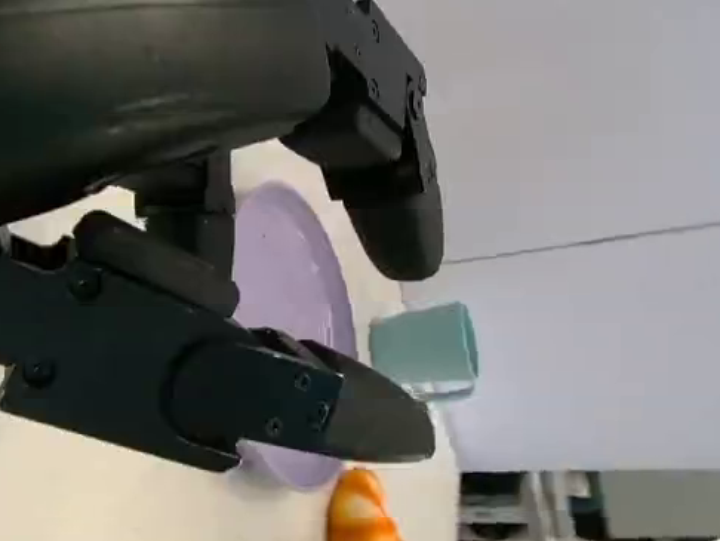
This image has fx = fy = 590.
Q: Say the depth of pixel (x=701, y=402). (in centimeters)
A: 74.9
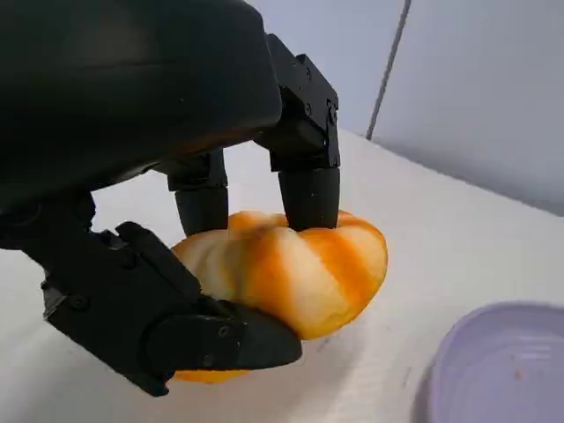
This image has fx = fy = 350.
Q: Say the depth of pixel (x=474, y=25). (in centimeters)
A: 35.7
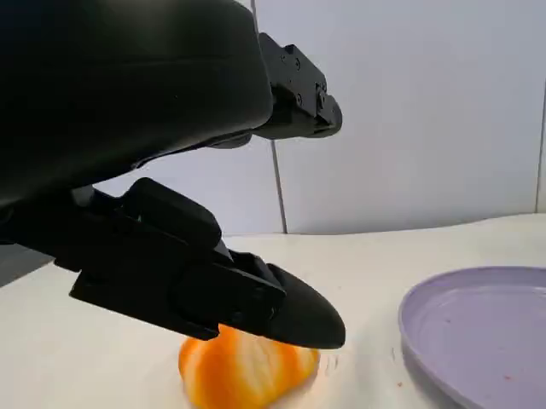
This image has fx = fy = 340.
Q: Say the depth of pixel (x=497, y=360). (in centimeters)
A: 24.5
